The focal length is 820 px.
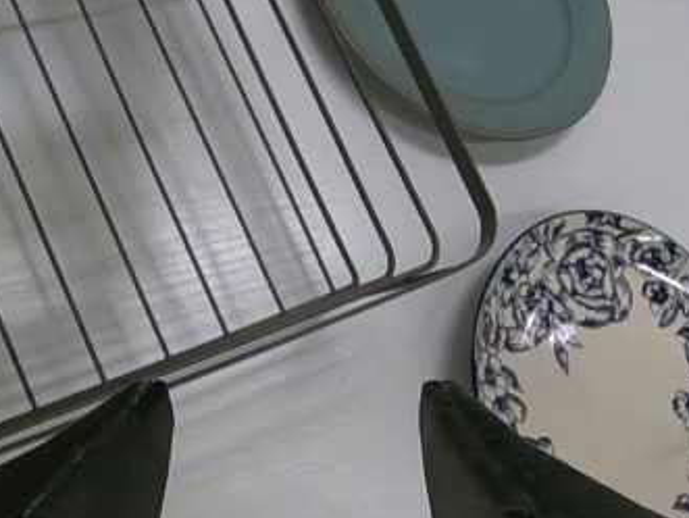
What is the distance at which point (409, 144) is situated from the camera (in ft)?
1.568

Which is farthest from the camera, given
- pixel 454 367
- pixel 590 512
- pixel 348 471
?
pixel 454 367

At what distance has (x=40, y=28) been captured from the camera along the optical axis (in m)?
0.403

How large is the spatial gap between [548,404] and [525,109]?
184mm

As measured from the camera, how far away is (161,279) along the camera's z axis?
0.386 m

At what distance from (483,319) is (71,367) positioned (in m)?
0.211

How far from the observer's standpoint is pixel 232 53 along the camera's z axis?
0.446 m

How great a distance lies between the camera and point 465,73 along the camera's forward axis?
19.98 inches

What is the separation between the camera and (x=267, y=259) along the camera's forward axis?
1.359ft

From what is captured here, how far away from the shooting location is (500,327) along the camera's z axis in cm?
44.9

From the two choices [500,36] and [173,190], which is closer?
[173,190]

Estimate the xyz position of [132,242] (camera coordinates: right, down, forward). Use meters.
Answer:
(-0.101, -0.008, 0.386)

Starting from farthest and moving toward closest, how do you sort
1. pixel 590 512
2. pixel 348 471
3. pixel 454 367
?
pixel 454 367
pixel 348 471
pixel 590 512

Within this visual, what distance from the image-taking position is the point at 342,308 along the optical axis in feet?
1.398

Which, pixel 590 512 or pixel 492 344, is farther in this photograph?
pixel 492 344

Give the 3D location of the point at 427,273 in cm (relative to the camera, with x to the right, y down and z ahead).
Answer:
(4.5, 0.8, 45.0)

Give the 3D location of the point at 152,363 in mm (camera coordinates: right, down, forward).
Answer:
(-89, 48, 372)

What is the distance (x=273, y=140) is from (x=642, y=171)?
0.266 metres

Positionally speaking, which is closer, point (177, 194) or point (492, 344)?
point (177, 194)

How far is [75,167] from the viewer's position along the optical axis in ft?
1.270

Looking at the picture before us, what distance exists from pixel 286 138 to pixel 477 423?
1.122ft

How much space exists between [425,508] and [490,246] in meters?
0.155

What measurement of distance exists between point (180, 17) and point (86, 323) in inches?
6.96
